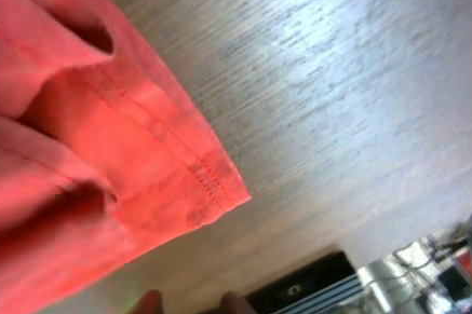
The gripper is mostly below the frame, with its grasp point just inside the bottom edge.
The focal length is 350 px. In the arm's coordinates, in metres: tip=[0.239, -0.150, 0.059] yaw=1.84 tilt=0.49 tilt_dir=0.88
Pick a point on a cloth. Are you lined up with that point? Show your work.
Cloth: at (38, 161)
Where the gripper would land: (143, 155)
Offset right in the picture ≈ -0.033 m
Offset up in the picture ≈ 0.019 m
Picture right, in the arm's axes = (cos(yaw), sin(yaw)) = (cos(1.84), sin(1.84)) = (-0.266, 0.964)
Picture up, in the arm's axes = (-sin(yaw), cos(yaw)) = (-0.964, -0.266)
Move = offset right × picture right + offset up × picture up = -0.033 × (-0.266, 0.964) + 0.019 × (-0.964, -0.266) = (-0.010, -0.037) m
Target = tip + move = (0.239, -0.150) + (-0.010, -0.037) = (0.229, -0.187) m
Distance to move = √((-0.010)² + (-0.037)²) = 0.038 m
Lined up (within 0.02 m)? 0.038 ≥ 0.02, so no
